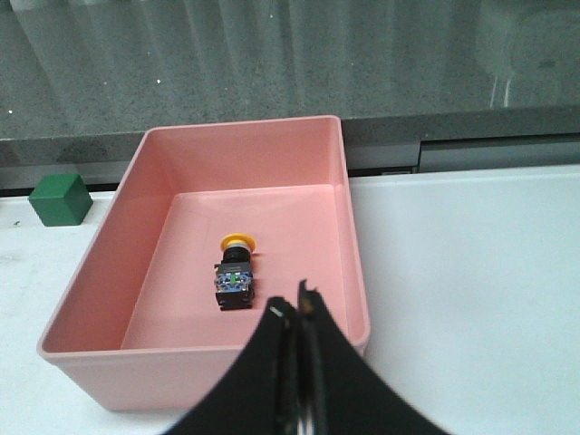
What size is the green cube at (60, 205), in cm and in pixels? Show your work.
Actual span ≈ 6.6 cm
Edge pixels: (59, 174), (61, 225)
Span in the image = √((61 − 59)² + (225 − 174)²) = 51 px
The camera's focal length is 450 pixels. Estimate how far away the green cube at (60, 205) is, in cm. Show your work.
Depth = focal length × actual span / span in the image = 450 × 6.6 / 51 = 58.2 cm
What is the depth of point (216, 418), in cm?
6.5
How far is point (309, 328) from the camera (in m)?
0.093
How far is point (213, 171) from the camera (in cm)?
58.7
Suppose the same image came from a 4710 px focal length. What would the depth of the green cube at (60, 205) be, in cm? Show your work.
Depth = focal length × actual span / span in the image = 4710 × 6.6 / 51 = 609.5 cm
